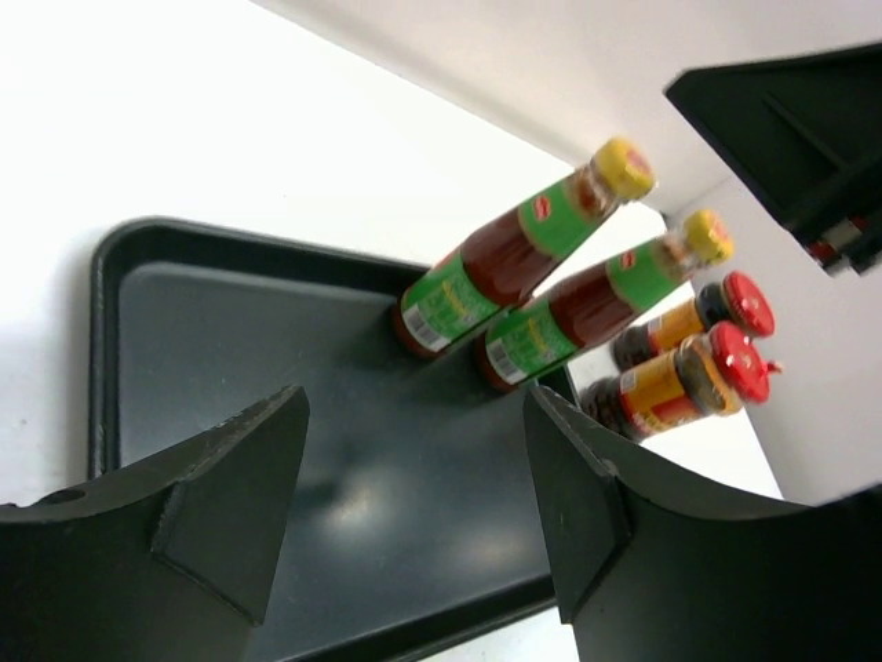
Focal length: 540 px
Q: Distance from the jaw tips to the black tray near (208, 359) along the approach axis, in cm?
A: 9.4 cm
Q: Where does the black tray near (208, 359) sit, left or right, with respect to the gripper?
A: left
